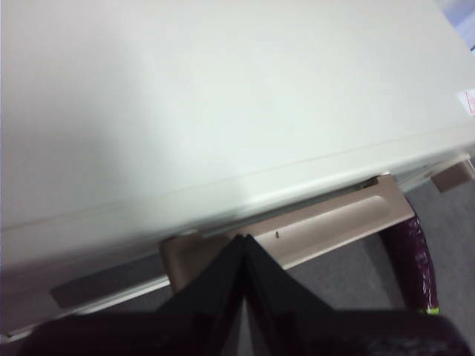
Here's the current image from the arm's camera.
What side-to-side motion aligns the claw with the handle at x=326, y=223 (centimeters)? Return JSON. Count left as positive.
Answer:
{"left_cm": -3.7}
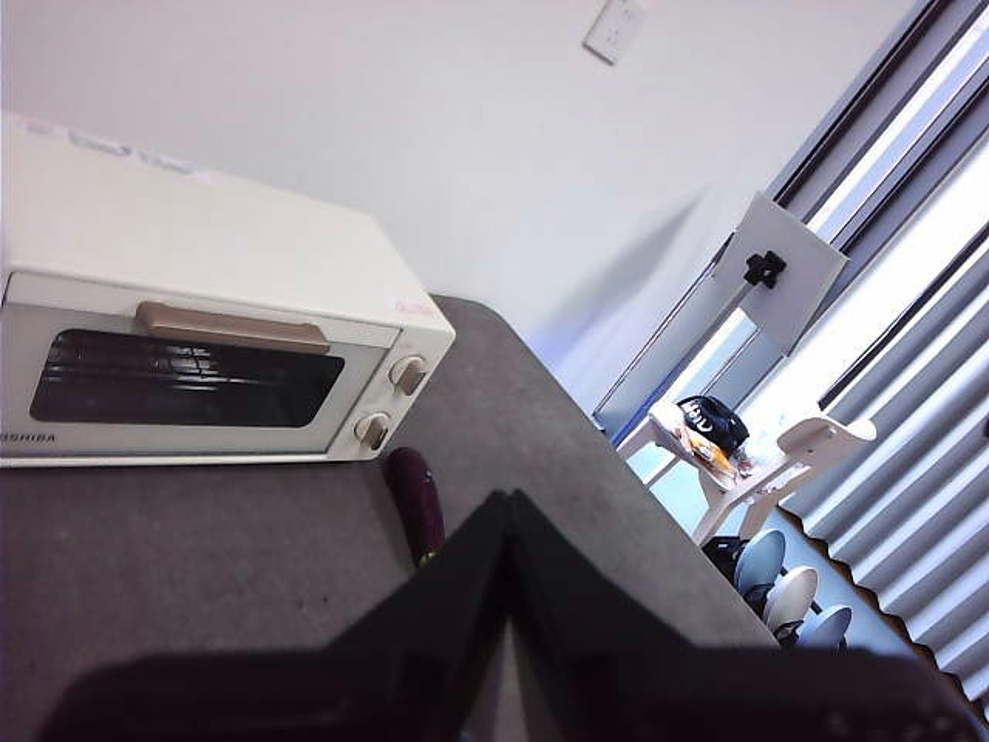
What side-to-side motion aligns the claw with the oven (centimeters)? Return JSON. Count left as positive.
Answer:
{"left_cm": 21.0}
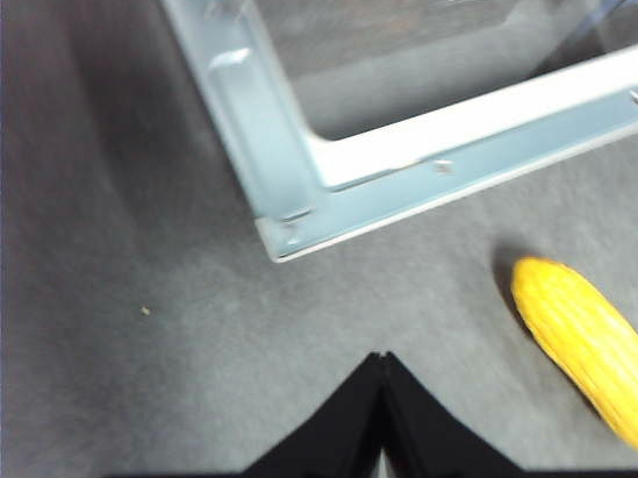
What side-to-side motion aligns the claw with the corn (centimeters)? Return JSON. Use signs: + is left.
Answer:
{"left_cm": -11.3}
